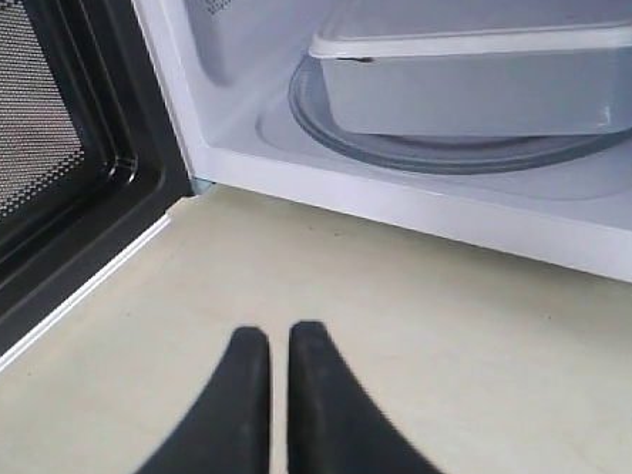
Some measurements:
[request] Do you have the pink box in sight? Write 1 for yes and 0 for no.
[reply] 0
[request] Find the container and give the pixel.
[reply] [491, 37]
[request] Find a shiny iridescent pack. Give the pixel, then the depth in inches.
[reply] Not visible.
[request] What's the camera depth reading for the surface at [464, 473]? Use inches.
[reply] Roughly 13 inches.
